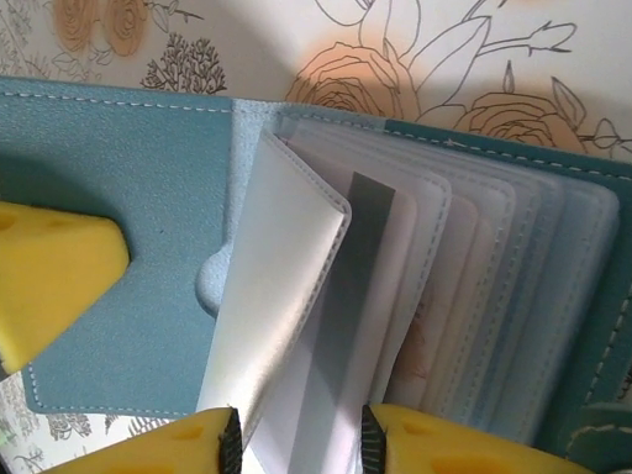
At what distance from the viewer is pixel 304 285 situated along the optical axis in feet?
0.296

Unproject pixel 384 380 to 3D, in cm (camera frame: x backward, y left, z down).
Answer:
(-9.3, -1.3, 2.8)

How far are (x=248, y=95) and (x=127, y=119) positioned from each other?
0.128 ft

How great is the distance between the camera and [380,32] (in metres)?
0.110

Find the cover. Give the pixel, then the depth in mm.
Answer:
(132, 207), 123 mm

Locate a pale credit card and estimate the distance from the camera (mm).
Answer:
(348, 317), 94 mm

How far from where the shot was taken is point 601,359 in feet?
0.286

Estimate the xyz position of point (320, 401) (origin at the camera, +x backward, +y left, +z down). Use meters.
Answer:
(-0.102, -0.001, 0.035)

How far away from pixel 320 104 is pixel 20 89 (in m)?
0.070

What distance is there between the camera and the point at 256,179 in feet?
0.374

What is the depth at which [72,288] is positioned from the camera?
116mm

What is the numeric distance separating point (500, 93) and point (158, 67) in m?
0.117

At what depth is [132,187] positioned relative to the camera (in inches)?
4.73

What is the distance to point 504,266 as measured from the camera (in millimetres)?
83

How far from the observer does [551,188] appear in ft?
0.268

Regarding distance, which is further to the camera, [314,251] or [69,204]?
[69,204]

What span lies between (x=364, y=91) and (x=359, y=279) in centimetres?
4.9

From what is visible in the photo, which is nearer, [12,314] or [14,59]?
[12,314]

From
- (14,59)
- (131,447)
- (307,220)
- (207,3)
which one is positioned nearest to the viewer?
(131,447)
